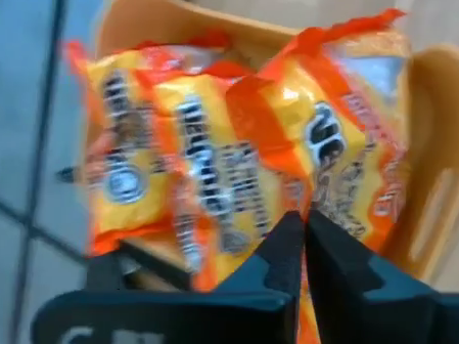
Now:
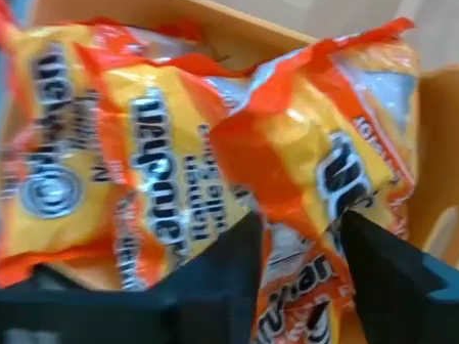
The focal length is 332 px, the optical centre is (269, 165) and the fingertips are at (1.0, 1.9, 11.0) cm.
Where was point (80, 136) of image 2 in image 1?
[141, 138]
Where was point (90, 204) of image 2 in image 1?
[153, 191]
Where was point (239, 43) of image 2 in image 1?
[259, 45]
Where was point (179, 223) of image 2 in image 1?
[223, 199]
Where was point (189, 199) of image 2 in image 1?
[229, 179]
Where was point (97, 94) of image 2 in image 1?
[151, 104]
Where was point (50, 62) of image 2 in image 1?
[114, 84]
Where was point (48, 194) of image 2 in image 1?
[122, 185]
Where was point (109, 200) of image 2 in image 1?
[166, 186]
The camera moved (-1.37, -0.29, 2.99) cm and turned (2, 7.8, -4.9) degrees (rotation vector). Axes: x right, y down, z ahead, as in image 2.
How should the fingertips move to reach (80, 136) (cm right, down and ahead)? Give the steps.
Same point in image 1: (141, 138)
Lens distortion: small
Corrected for the turn = (141, 138) rotated by (-2, -7.8, 4.9) degrees = (89, 135)
Shift in x = 89 - 80 = 9 px, too small to triangulate
Depth by eye ≈ 13.4 cm
Right of the camera = (x - centre x) · depth / focal length = (80 - 269) · 13.4 / 332 = -7.6 cm
Down from the camera = (y - centre y) · depth / focal length = (136 - 165) · 13.4 / 332 = -1.2 cm
From the fingertips = (right, down, depth) - fingertips = (-7.6, -1.2, 13.4) - (1.0, 1.9, 11.0) = (-8.6, -3.1, 2.4) cm
If I closed now, would that point be between the fingertips? no
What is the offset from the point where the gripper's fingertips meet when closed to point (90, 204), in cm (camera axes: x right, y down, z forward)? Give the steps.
Same point in image 1: (153, 191)
Lens distortion: small
Corrected for the turn = (153, 191) rotated by (-2, -7.8, 4.9) degrees = (97, 192)
Shift in y = 192 - 204 = -12 px
Pixels from centre = 192 - 165 = 27 px
Depth = (focal length · move down - pixels from centre · move ahead) / shift = (332 · (-0.29) - 27 · 2.99) / (-12) = (-96.28 - 80.73) / (-12) = -177.01 / (-12) = 14.8 cm
Right of the camera = (x - centre x) · depth / focal length = (90 - 269) · 14.8 / 332 = -8.0 cm
Down from the camera = (y - centre y) · depth / focal length = (204 - 165) · 14.8 / 332 = 1.7 cm
From the fingertips = (right, down, depth) - fingertips = (-8.0, 1.7, 14.8) - (1.0, 1.9, 11.0) = (-9.0, -0.2, 3.8) cm
If I closed now, would that point be between the fingertips? no
